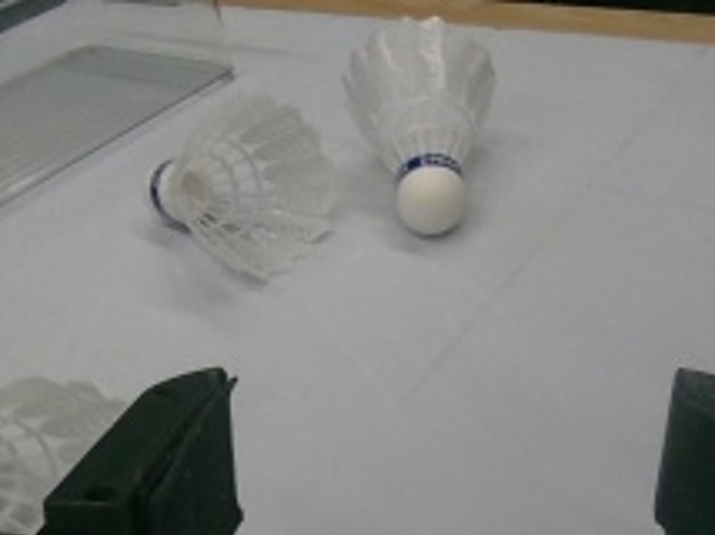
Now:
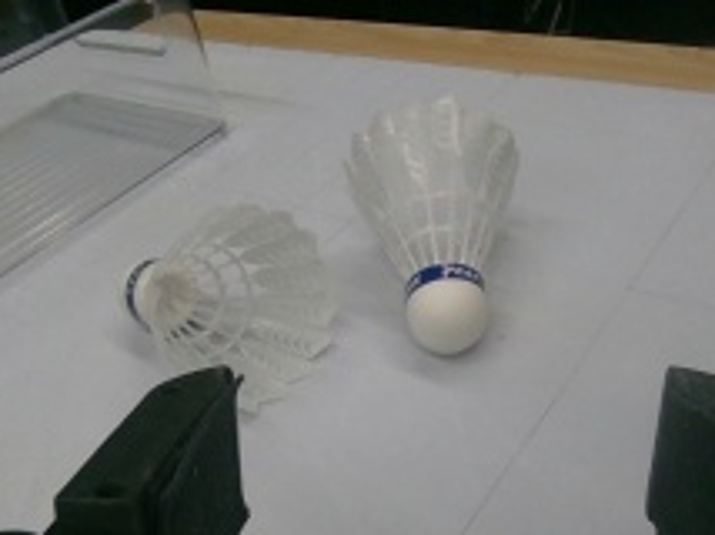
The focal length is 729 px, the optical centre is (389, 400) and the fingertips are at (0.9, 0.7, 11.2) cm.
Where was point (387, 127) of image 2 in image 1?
[381, 43]
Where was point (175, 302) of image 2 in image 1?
[193, 198]
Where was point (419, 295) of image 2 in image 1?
[406, 182]
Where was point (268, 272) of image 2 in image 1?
[276, 168]
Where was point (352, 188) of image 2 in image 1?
[350, 102]
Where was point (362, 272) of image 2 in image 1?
[359, 178]
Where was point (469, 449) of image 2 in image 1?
[447, 302]
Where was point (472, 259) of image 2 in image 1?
[453, 152]
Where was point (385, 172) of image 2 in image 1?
[379, 81]
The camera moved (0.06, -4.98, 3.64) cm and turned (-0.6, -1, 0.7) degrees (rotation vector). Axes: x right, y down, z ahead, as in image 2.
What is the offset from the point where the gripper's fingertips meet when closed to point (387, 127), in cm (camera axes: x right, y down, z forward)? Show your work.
Match in image 1: (381, 43)
Lens distortion: small
Corrected for the turn = (381, 43) rotated by (0.6, 1, -0.7) degrees = (389, 34)
Shift in y = 34 − 127 = -93 px
Pixels from centre = 34 − 400 = -366 px
Depth = (focal length × move down − pixels from centre × move ahead) ÷ shift = (729 × (-4.98) − (-366) × 3.64) ÷ (-93) = (-3630.42 − (-1332.24)) ÷ (-93) = -2298.18 ÷ (-93) = 24.7 cm
Right of the camera = (x − centre x) × depth ÷ focal length = (387 − 389) × 24.7 ÷ 729 = -0.1 cm
Down from the camera = (y − centre y) × depth ÷ focal length = (127 − 400) × 24.7 ÷ 729 = -9.2 cm
From the fingertips = (right, down, depth) − fingertips = (-0.1, -9.2, 24.7) − (0.9, 0.7, 11.2) = (-1.0, -9.9, 13.5) cm
Between the fingers? no
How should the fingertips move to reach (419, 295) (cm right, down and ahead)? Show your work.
Match in image 1: (406, 182)
Lens distortion: small
Corrected for the turn = (406, 182) rotated by (0.6, 1, -0.7) degrees = (416, 173)
Shift in y = 173 − 295 = -122 px
Pixels from centre = 173 − 400 = -227 px
Depth = (focal length × move down − pixels from centre × move ahead) ÷ shift = (729 × (-4.98) − (-227) × 3.64) ÷ (-122) = (-3630.42 − (-826.28)) ÷ (-122) = -2804.14 ÷ (-122) = 23.0 cm
Right of the camera = (x − centre x) × depth ÷ focal length = (419 − 389) × 23.0 ÷ 729 = 0.9 cm
Down from the camera = (y − centre y) × depth ÷ focal length = (295 − 400) × 23.0 ÷ 729 = -3.3 cm
From the fingertips = (right, down, depth) − fingertips = (0.9, -3.3, 23.0) − (0.9, 0.7, 11.2) = (0.0, -4.0, 11.8) cm
Between the fingers? no
